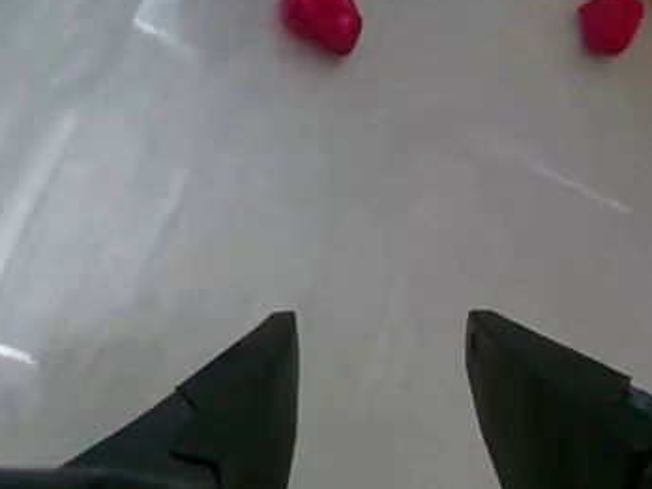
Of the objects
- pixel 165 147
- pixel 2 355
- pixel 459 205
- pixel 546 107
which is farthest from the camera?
pixel 546 107

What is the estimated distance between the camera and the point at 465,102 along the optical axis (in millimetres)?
291

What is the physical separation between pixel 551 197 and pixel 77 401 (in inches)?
9.05

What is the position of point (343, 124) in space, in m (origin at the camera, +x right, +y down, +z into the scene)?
(0.008, -0.052, 0.265)

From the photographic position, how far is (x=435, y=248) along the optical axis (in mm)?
270

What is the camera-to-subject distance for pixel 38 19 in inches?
8.89

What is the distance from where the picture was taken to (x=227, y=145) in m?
0.24

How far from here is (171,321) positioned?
22.3cm

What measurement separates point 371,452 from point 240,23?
0.18 m

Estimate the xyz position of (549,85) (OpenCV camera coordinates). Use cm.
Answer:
(11.6, -8.2, 31.3)

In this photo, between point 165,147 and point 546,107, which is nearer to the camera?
point 165,147

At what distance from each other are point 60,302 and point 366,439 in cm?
12.6

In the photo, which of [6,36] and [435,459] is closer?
[6,36]

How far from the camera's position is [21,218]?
21.1cm

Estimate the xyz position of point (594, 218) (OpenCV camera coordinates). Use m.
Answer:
(0.136, -0.013, 0.306)

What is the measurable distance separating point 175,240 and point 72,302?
0.139ft

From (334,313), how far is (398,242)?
0.04m

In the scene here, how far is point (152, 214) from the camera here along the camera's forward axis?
228 mm

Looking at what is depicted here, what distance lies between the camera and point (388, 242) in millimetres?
261

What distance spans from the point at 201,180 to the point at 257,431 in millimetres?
174

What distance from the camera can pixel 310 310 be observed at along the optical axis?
9.57 inches

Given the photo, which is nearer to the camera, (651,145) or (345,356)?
(345,356)

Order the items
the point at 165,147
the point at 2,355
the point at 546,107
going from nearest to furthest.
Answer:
the point at 2,355 < the point at 165,147 < the point at 546,107
